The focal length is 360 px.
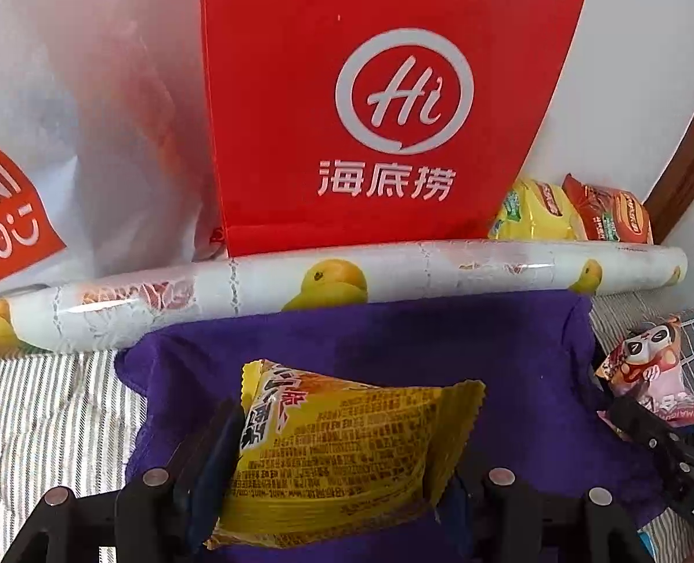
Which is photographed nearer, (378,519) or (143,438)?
(378,519)

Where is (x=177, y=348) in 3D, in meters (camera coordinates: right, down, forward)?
(-0.099, 0.038, 0.190)

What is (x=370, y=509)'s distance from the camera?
0.234ft

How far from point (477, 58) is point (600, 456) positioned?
29.0cm

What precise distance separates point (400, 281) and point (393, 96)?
4.54 inches

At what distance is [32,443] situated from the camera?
0.155 metres

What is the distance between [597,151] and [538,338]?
12.75 inches

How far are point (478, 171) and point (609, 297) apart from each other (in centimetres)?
25.6

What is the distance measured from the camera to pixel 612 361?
171 millimetres

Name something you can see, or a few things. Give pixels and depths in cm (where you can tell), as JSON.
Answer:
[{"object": "purple cloth", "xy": [392, 337], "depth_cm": 24.1}, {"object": "yellow snack packet", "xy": [351, 453], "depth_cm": 7.3}, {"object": "duck-print roll", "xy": [276, 285], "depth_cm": 20.8}, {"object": "pink packet", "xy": [647, 372]}, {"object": "white Miniso bag", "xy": [3, 157]}]

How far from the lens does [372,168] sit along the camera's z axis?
22.6cm

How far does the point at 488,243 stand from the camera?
0.835 feet

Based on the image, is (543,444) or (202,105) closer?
(543,444)

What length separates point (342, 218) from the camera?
0.254 meters

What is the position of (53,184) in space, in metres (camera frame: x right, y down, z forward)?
(-0.158, -0.058, 0.141)

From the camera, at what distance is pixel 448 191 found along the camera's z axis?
24.9 cm

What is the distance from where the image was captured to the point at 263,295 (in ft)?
0.680

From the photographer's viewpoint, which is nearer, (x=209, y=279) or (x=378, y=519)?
(x=378, y=519)
